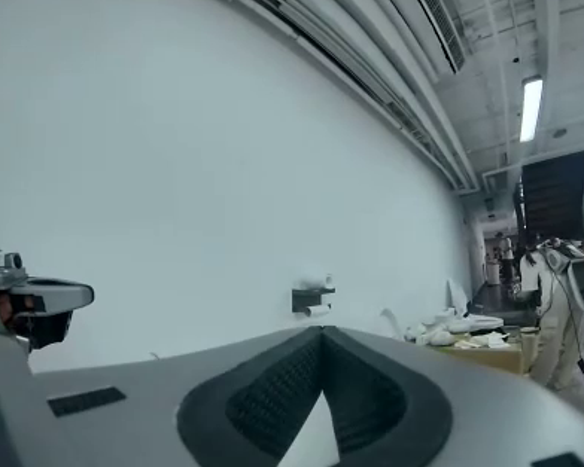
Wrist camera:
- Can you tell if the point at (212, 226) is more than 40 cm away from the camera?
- Yes.
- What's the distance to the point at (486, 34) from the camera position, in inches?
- Estimated at 38.7 in.
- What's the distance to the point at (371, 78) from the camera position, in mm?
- 1442 mm from the camera.
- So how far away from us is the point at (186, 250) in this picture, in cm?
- Approximately 70.8 cm.
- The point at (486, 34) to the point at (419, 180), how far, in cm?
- ~162.3 cm
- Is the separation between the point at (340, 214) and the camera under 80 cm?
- No.
